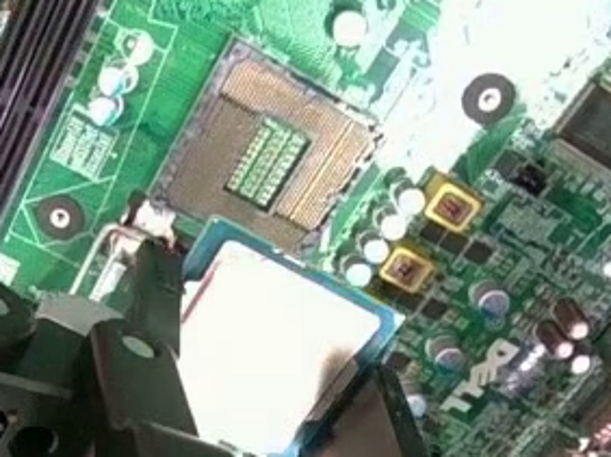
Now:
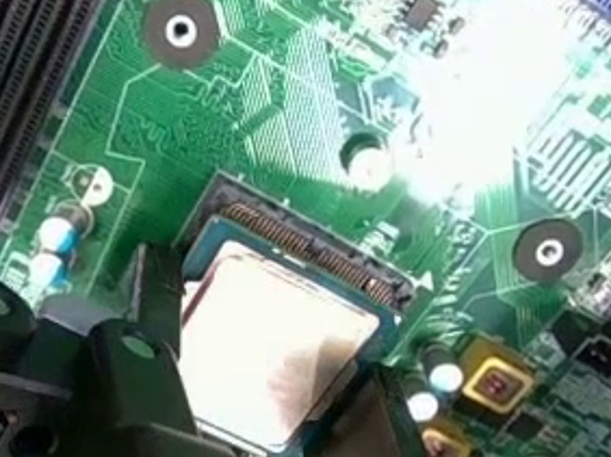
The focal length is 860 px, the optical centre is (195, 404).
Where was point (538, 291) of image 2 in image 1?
[482, 133]
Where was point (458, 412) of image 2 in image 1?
[425, 239]
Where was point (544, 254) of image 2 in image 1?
[486, 101]
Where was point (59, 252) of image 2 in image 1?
[113, 97]
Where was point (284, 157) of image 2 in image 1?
[284, 22]
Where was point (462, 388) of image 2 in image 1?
[425, 211]
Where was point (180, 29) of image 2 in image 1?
out of view
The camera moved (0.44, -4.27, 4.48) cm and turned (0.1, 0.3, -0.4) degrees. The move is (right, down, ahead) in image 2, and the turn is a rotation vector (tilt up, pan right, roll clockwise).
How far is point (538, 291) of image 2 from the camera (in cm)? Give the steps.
Match in image 1: (482, 133)
Lens distortion: small
With the camera's turn undone = (482, 133) rotated by (-0.1, -0.3, 0.4) degrees = (479, 137)
Parallax in y = 137 − 291 = -154 px
Pixels from centre = 137 − 404 = -267 px
Depth = (focal length × move down − pixels from centre × move ahead) / parallax = (860 × (-4.27) − (-267) × 4.48) / (-154) = (-3672.2 − (-1196.16)) / (-154) = -2476.04 / (-154) = 16.1 cm
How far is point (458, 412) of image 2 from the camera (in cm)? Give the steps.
Match in image 1: (425, 239)
Lens distortion: small
With the camera's turn undone = (425, 239) rotated by (-0.1, -0.3, 0.4) degrees = (421, 242)
Parallax in y = 242 − 412 = -170 px
Pixels from centre = 242 − 404 = -162 px
Depth = (focal length × move down − pixels from centre × move ahead) / parallax = (860 × (-4.27) − (-162) × 4.48) / (-170) = (-3672.2 − (-725.76)) / (-170) = -2946.44 / (-170) = 17.3 cm
